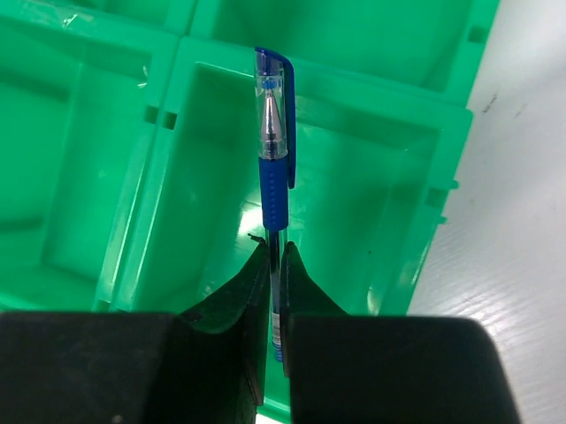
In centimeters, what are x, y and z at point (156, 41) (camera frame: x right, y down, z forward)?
(-5.6, -7.0, 14.4)

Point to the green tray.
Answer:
[389, 203]

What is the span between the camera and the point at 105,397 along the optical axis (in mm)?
29

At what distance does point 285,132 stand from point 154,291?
10.2 centimetres

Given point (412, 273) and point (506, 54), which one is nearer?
point (412, 273)

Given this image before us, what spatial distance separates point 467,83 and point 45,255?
0.279 metres

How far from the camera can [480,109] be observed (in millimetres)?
206

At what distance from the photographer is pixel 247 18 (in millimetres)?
176

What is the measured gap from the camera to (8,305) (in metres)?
0.202

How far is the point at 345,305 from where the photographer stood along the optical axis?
212mm

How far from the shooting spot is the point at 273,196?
127mm

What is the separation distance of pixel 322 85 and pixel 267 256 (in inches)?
2.77

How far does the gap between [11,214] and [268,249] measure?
184 millimetres

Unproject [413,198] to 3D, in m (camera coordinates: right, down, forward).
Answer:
(0.051, -0.005, 0.144)

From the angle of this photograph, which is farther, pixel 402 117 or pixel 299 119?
pixel 299 119

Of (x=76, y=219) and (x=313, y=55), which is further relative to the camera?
(x=76, y=219)

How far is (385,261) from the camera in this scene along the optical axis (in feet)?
0.530

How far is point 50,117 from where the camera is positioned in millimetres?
221

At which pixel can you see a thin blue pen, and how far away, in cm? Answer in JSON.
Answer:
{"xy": [273, 168], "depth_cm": 12.0}
